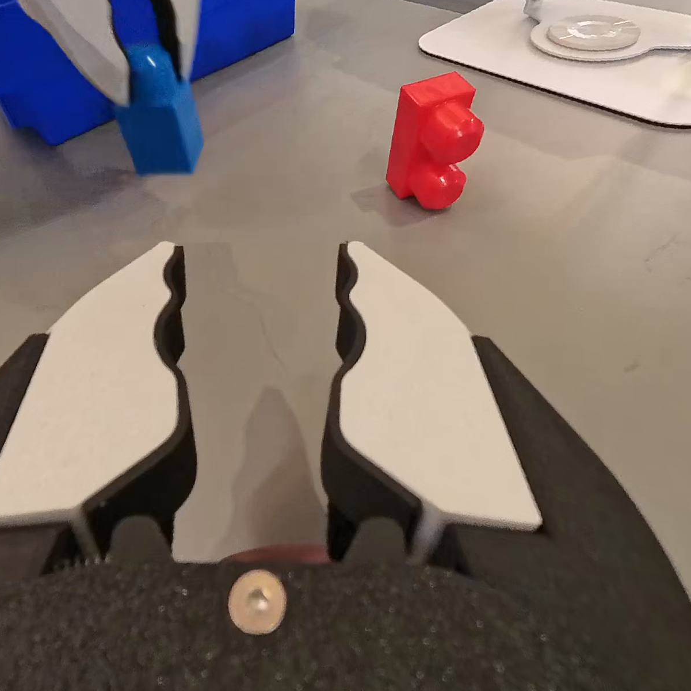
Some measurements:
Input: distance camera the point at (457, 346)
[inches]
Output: about 3.8 inches
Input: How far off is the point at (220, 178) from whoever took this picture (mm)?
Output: about 290 millimetres
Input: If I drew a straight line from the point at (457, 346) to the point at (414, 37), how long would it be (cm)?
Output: about 42.5 centimetres
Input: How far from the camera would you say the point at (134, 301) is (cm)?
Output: about 9.3 centimetres
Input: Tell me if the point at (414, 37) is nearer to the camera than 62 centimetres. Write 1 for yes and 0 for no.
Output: 1
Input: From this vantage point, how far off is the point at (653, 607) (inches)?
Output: about 2.5 inches
